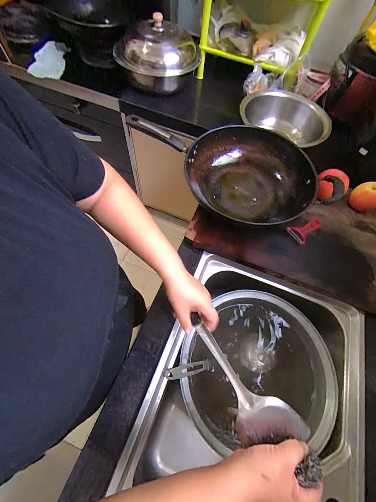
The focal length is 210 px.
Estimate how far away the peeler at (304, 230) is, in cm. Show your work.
Endpoints: (317, 218), (295, 241)
Real size ~ 9.0 cm
Size in pixels = sqrt((317 - 295)**2 + (241 - 218)**2) = 32 px
Depth = focal length * real size / size in pixels = 210 * 9.0 / 32 = 59.1 cm
